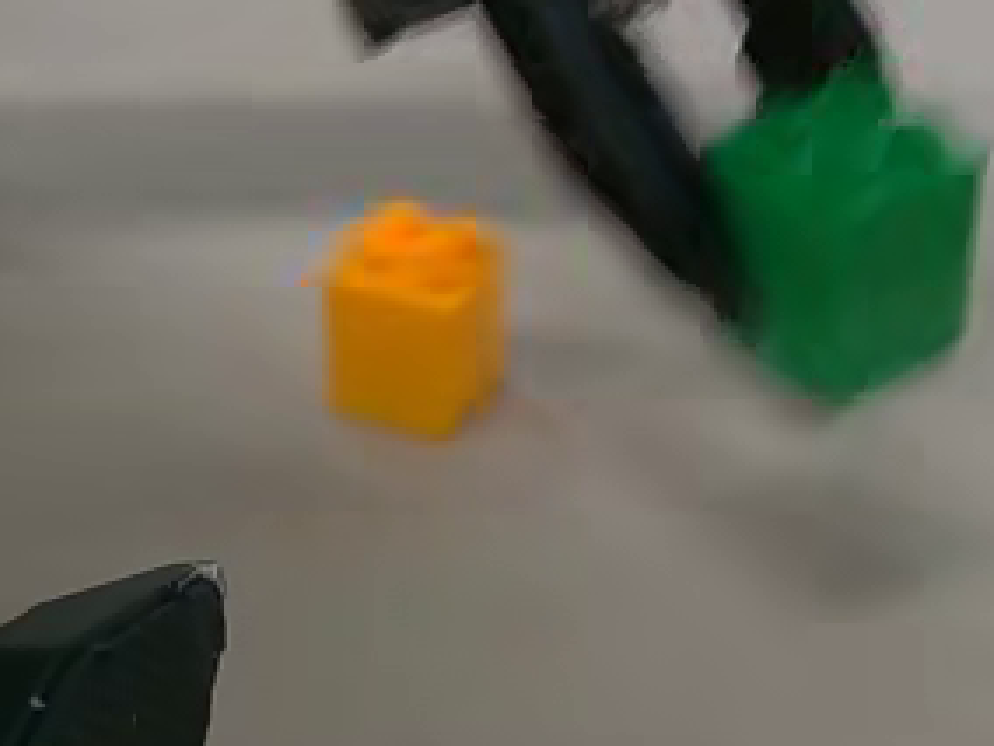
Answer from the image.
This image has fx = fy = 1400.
1. Estimate the yellow-orange cube near (414,288)'s real width, not how big it looks in the image. Use millimeters. Answer in JSON.
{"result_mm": 37}
2. In this picture, how far from the camera is the green cube near (848,194)? Use millimeters. Answer in JSON.
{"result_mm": 236}
3. What depth would a depth sensor at the camera report for the yellow-orange cube near (414,288)? Use millimeters. Answer in JSON.
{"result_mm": 273}
4. In the actual world, the green cube near (848,194) is how far from the yellow-orange cube near (414,288)? Use millimeters. Answer in JSON.
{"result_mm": 87}
